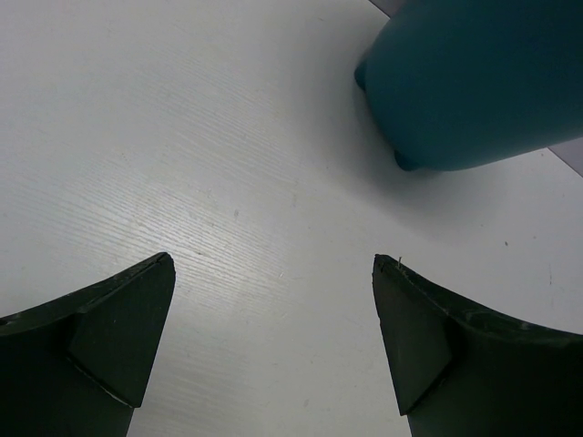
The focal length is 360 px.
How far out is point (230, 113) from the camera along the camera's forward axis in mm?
355

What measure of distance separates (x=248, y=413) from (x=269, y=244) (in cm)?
15.1

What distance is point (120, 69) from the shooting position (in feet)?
1.035

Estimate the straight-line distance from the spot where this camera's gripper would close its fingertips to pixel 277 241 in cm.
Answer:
20.2

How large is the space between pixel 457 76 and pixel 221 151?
22.2 centimetres

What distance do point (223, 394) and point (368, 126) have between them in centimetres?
33.1

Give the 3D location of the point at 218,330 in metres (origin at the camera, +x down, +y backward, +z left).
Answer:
(0.094, -0.312, 0.058)

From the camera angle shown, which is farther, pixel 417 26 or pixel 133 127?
pixel 417 26

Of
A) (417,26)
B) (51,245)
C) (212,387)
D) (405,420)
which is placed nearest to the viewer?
(405,420)

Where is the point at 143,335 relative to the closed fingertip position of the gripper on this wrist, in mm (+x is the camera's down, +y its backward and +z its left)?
(21, 31, 42)

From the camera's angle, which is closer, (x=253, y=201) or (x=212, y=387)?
(x=212, y=387)

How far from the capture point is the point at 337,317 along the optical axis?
1.201 ft

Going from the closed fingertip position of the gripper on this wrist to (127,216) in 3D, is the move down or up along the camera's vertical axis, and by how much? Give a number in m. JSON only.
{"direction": "up", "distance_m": 0.022}

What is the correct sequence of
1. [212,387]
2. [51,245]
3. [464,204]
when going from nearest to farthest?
1. [51,245]
2. [212,387]
3. [464,204]

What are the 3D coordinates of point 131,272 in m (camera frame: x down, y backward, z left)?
(0.017, -0.116, 0.050)

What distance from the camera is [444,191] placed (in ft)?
1.549

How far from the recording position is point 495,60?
0.278m

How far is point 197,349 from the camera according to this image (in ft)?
0.987

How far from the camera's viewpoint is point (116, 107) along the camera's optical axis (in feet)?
1.010

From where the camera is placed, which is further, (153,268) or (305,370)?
(305,370)

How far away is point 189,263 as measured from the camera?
312 millimetres

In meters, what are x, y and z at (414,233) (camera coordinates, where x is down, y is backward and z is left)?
(0.014, -0.434, -0.157)

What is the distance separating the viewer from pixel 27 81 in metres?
0.282

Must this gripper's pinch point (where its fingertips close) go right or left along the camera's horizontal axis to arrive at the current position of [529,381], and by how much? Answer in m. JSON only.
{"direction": "right", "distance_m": 0.044}

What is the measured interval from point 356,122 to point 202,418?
0.346 metres

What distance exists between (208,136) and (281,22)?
172 mm
